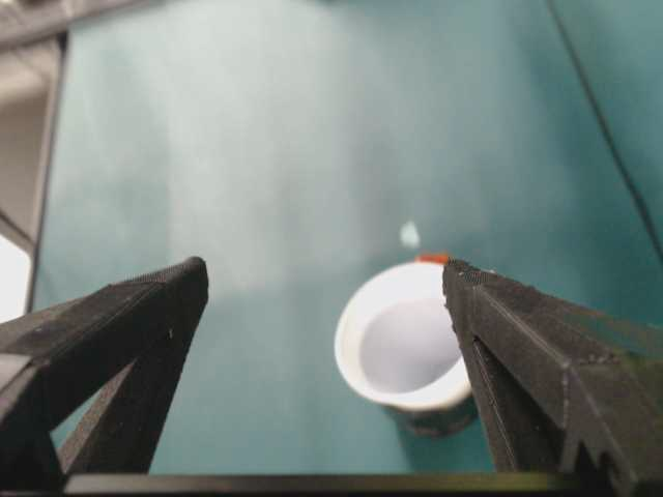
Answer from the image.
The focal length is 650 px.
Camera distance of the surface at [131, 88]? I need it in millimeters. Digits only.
603
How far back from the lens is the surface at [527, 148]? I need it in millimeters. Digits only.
472
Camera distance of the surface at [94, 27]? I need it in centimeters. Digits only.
66.0
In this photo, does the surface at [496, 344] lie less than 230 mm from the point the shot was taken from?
Yes
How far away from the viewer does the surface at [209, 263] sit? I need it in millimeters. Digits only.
492
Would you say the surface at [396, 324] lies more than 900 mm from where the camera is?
No
